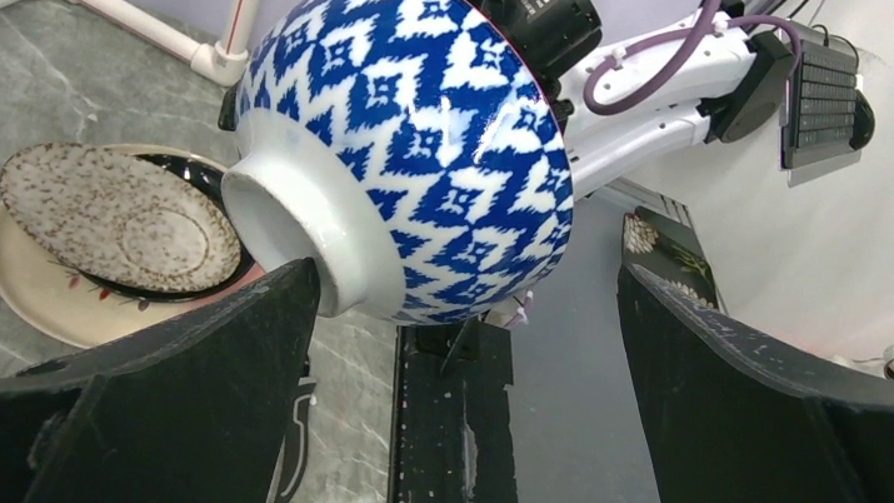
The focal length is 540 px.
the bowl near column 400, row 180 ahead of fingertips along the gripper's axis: 0.6 cm
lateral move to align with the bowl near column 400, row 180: 1.5 cm to the left
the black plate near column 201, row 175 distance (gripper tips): 42.3 cm
